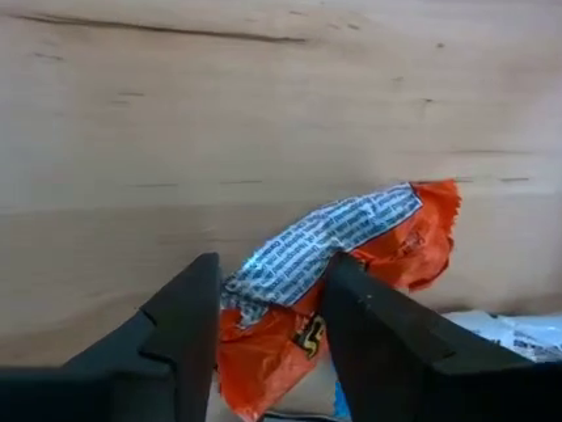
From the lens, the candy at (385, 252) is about 4.0 inches away.
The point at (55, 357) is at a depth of 3.7 inches.
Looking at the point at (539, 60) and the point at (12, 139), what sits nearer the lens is the point at (12, 139).
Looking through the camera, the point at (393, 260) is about 4.1 inches away.
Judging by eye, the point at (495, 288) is 5.3 inches from the camera.
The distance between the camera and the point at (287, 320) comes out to 3.9 inches.
